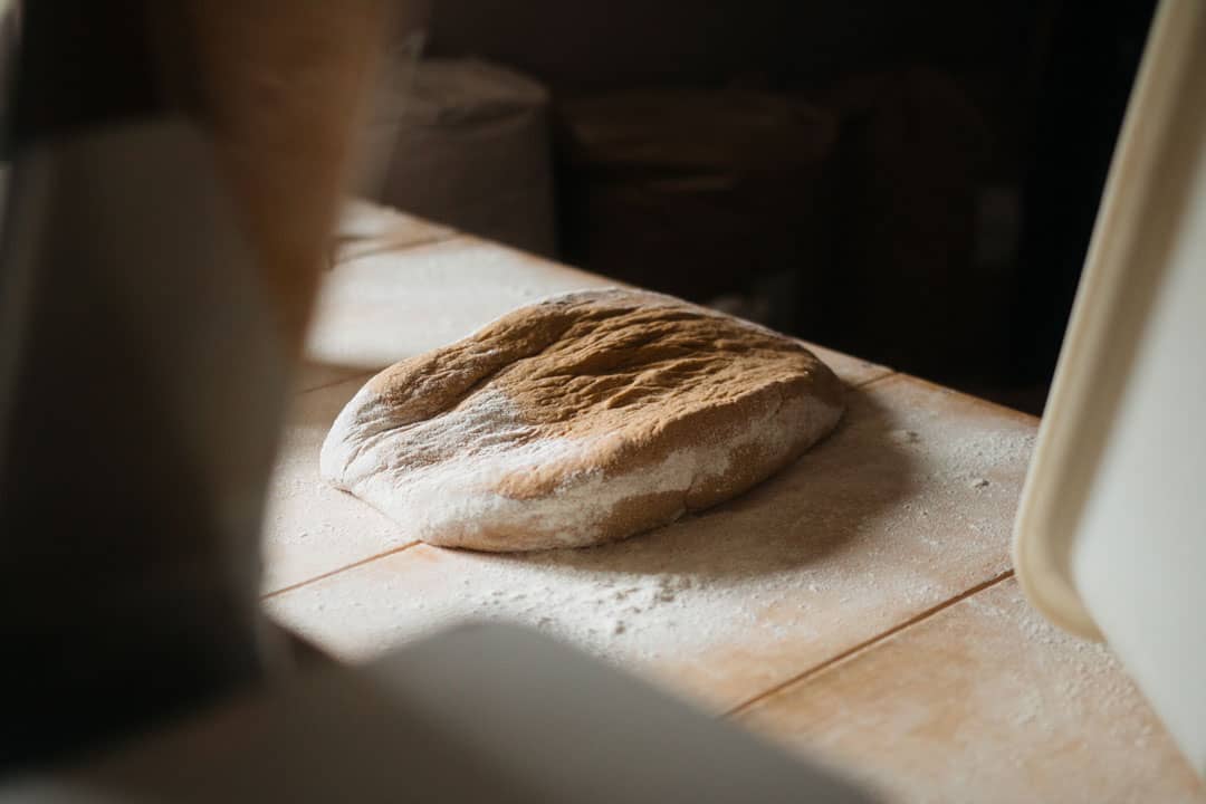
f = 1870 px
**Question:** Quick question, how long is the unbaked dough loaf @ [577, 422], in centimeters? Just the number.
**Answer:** 34.0

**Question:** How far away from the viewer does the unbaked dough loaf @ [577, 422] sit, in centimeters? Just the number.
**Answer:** 121.1

